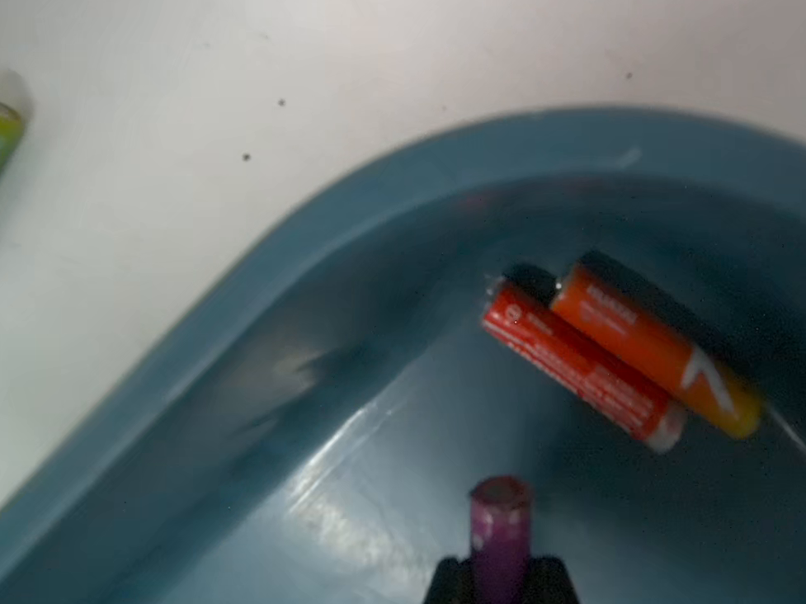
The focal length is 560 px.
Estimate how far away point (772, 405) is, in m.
0.112
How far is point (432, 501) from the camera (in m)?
0.122
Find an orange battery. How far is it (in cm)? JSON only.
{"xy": [618, 324], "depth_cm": 10.5}
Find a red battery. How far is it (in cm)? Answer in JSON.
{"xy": [634, 403], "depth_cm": 10.6}
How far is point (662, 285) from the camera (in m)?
0.111
